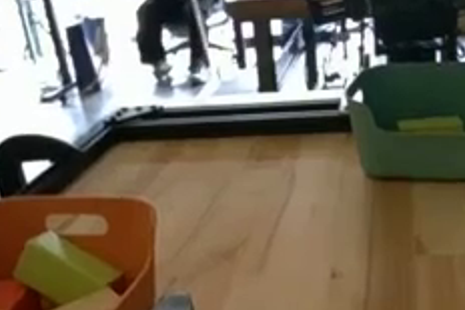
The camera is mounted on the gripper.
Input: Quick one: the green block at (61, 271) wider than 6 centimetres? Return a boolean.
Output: false
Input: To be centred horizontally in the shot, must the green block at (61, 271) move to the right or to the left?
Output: right
